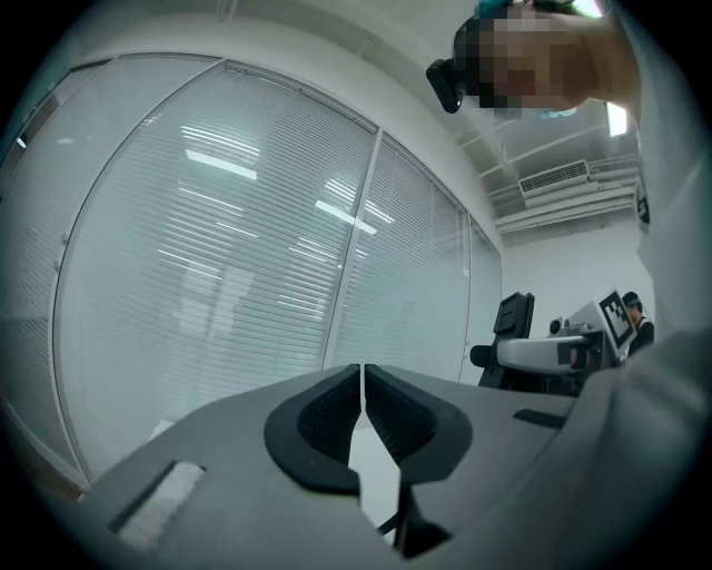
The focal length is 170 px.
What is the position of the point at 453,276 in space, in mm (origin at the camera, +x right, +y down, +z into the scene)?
(666, -57, 1065)

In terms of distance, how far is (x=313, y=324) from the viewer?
582 mm

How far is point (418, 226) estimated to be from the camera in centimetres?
92.1

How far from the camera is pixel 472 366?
1.16 metres

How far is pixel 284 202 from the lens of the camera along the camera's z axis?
55.0 centimetres

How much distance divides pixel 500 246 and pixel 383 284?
2170 millimetres

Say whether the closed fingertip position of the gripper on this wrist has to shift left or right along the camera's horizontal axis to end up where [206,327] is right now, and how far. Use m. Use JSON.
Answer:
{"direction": "left", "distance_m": 0.459}

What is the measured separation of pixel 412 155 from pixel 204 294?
1.35 meters

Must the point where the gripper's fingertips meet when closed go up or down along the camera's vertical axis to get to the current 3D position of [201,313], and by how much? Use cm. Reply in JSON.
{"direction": "down", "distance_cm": 3.2}

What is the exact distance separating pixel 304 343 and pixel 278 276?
0.25m

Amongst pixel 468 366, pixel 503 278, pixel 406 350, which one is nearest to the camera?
pixel 406 350

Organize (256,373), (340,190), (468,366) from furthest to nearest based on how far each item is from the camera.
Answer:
(468,366), (340,190), (256,373)

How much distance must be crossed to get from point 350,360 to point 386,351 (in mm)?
182

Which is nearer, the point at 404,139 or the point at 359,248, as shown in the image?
the point at 359,248

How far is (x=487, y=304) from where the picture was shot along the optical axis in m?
1.41

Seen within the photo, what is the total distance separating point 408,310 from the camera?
0.81 meters

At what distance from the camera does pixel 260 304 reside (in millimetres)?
495

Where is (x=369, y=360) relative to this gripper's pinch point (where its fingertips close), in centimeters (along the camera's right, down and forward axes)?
(4.8, 26.6, 56.5)

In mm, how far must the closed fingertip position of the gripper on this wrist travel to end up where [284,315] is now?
493

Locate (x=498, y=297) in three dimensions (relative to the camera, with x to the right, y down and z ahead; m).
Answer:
(1.700, 0.155, 1.656)

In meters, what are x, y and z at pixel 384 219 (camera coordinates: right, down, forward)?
(0.135, -0.318, 0.784)

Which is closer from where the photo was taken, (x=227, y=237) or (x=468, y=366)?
(x=227, y=237)

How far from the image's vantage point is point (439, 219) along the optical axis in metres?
1.06

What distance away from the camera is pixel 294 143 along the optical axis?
22.45 inches

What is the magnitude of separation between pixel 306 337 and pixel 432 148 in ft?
5.56

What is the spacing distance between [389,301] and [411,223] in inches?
18.37

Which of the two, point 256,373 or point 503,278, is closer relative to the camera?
point 256,373
